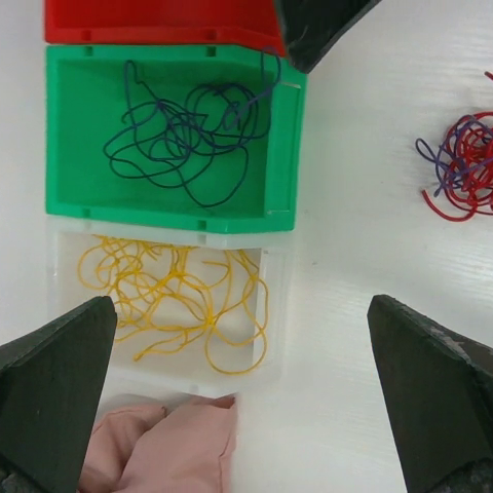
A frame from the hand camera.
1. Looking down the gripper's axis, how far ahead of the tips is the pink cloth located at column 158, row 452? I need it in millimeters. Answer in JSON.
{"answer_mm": 25}
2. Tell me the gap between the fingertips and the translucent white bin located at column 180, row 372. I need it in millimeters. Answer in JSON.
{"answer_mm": 202}
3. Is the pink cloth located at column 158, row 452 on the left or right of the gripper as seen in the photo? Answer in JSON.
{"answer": "left"}
